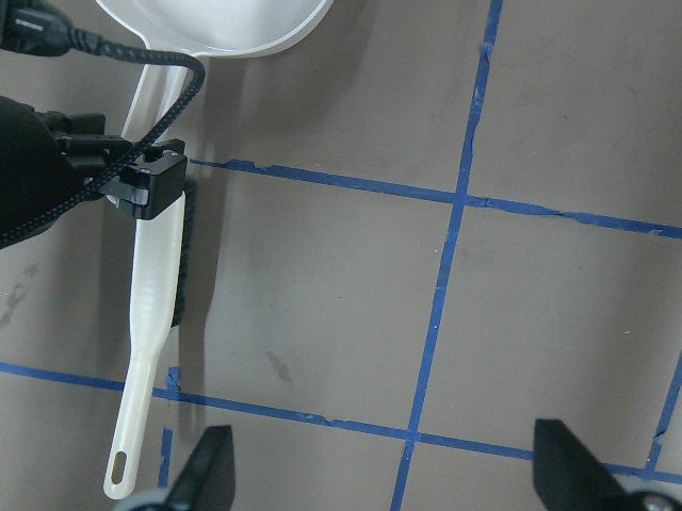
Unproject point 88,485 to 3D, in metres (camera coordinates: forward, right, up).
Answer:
(0.525, -0.271, -0.246)

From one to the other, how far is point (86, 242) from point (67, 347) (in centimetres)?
11.2

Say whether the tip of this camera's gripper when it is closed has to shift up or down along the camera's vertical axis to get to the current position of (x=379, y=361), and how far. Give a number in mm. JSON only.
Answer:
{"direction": "down", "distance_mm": 46}

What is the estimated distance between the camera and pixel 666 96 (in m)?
0.43

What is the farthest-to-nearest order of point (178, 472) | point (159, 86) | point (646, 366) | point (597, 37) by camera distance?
point (178, 472) > point (646, 366) > point (597, 37) > point (159, 86)

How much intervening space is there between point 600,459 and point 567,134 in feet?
1.05

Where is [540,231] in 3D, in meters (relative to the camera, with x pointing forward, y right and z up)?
(0.453, 0.180, 0.022)

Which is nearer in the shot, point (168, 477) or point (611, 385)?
point (611, 385)

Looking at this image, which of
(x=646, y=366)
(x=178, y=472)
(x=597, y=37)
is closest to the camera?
(x=597, y=37)

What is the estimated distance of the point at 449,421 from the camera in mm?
491

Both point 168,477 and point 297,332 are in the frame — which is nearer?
point 297,332

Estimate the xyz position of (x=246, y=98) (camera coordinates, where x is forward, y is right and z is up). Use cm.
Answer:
(44.6, -8.7, 14.2)

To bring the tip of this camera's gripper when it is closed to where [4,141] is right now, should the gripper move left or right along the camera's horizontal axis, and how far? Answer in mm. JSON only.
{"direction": "left", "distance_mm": 161}

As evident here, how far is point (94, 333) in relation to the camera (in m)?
0.49

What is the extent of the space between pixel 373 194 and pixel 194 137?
172mm

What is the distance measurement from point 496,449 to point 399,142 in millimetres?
317

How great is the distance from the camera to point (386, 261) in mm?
465

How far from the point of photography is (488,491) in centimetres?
50.2

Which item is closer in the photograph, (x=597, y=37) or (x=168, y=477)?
(x=597, y=37)

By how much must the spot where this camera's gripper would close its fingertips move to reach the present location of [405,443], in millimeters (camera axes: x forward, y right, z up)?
(337, 51, -131)

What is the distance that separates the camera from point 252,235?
468mm

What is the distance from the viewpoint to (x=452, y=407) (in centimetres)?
48.8

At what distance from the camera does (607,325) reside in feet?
1.53

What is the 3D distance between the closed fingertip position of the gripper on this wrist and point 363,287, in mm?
312

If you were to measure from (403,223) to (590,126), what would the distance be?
0.602 ft

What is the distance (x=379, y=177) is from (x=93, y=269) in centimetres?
29.1

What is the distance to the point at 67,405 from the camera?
1.672 feet
